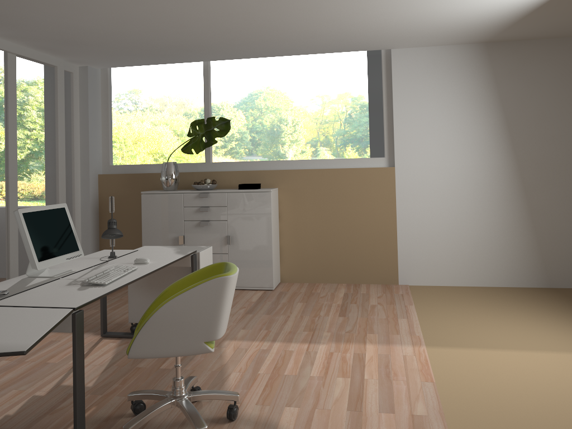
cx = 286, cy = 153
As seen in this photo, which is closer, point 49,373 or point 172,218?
point 49,373

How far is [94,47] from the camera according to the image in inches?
201

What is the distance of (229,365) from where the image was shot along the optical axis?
10.9ft

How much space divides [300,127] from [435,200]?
1.74 metres

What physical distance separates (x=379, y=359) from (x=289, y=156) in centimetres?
286

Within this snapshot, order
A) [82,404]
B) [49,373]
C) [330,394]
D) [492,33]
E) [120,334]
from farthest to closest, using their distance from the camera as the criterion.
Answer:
[492,33], [120,334], [49,373], [330,394], [82,404]

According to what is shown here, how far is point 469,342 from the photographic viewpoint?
12.0ft

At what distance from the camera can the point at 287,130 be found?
5.82m

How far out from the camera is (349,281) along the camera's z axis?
5.54m

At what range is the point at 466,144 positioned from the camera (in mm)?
5344

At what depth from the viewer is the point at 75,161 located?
19.3 ft

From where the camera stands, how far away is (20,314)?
2.24 metres

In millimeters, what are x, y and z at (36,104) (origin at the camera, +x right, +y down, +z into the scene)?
(-2630, -516, 5184)

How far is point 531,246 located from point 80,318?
15.0ft

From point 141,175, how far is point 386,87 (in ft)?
10.2

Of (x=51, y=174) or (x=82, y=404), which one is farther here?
(x=51, y=174)

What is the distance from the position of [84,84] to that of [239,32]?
2422 mm

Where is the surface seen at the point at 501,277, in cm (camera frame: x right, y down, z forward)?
(231, 133, 526)

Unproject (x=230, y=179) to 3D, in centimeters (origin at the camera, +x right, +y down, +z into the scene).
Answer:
(-65, 31, 581)

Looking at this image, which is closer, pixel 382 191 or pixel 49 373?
pixel 49 373

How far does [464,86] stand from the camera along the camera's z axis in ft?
17.6

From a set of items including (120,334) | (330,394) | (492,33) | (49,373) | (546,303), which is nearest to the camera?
(330,394)

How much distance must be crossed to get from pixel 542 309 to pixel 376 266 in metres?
1.68
